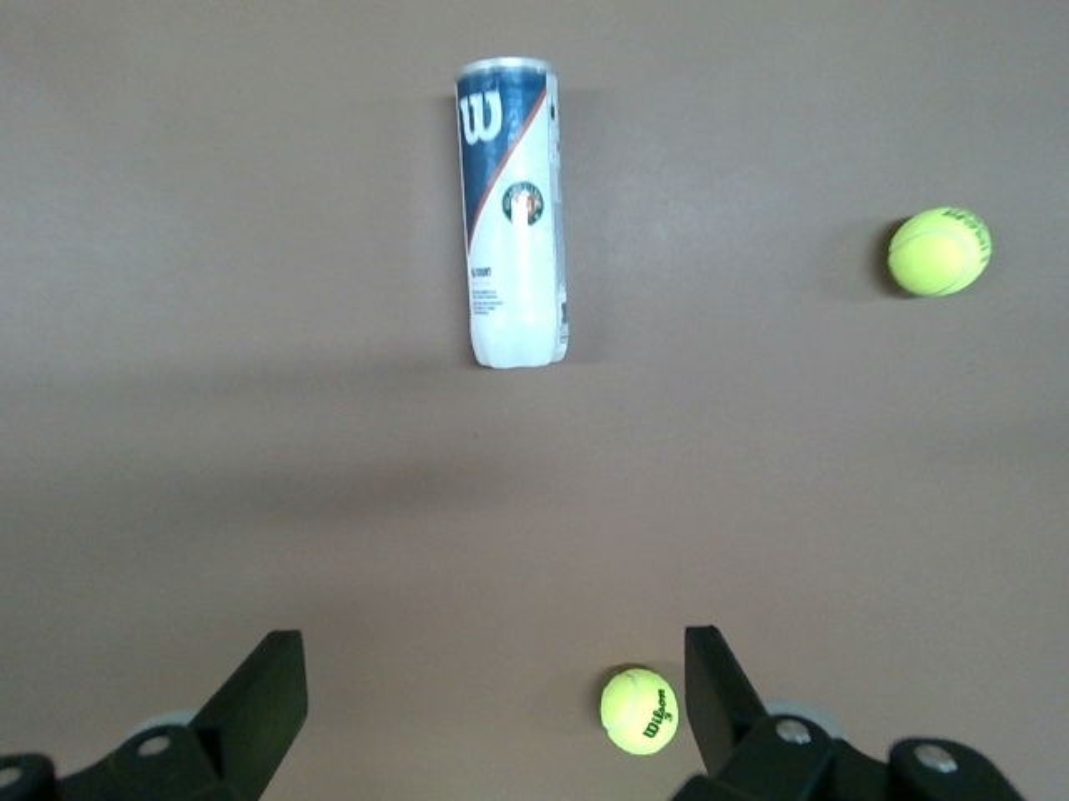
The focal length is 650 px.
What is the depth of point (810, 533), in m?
0.57
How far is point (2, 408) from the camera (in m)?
0.54
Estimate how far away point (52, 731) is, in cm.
59.6
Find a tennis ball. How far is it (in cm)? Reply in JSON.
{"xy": [941, 251], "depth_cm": 47.5}
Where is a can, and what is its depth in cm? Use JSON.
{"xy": [506, 95], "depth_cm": 43.4}
